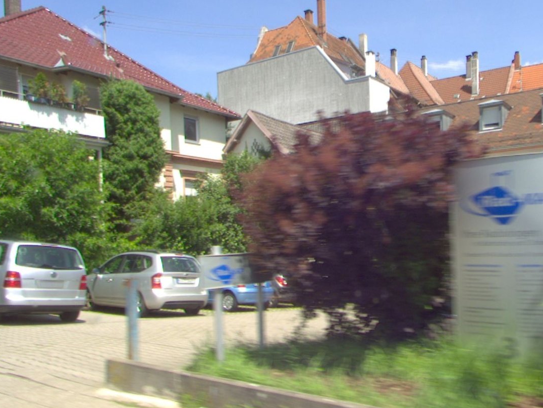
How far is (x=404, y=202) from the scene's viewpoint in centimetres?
391

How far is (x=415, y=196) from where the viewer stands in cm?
435

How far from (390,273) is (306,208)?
3.70 ft

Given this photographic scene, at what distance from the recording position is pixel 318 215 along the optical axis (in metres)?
4.68

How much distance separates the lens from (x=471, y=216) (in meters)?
4.35

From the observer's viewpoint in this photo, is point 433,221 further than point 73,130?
No

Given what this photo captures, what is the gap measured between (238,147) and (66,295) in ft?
54.8

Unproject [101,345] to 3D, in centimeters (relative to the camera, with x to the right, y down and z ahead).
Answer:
(-249, 202, 766)

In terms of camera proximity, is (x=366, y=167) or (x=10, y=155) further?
(x=10, y=155)

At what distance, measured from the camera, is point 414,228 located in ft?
15.8

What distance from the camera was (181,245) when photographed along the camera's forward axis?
18527mm

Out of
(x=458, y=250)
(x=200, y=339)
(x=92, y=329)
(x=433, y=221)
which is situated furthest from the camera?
(x=92, y=329)

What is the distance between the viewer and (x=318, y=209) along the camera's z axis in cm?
466

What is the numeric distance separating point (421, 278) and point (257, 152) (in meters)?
21.1

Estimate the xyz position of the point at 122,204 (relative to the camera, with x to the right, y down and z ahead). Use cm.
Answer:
(-539, 5, 1941)

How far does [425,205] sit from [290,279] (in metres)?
1.45

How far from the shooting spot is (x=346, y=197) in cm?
429

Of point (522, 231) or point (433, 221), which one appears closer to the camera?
point (522, 231)

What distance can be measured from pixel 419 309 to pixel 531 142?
19.9 metres

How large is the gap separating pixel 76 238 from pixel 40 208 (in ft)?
3.81

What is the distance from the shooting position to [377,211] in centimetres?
417

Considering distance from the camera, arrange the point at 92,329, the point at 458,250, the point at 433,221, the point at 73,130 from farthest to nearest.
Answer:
the point at 73,130, the point at 92,329, the point at 433,221, the point at 458,250

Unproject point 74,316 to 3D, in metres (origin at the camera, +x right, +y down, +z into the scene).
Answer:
(-4.20, 2.37, 11.31)
